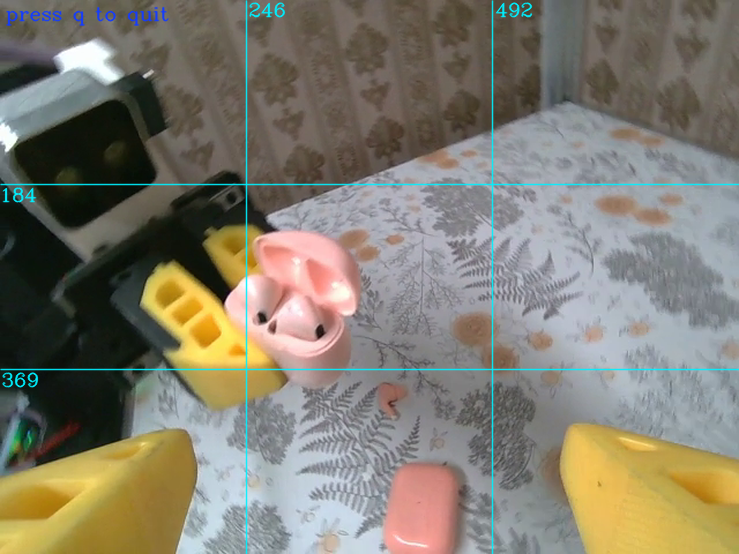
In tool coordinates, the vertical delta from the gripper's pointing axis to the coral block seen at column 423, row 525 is 0.180 meters down.
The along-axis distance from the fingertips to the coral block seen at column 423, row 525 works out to 0.112 meters.
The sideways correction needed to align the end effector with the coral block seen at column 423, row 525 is 0.030 meters right.
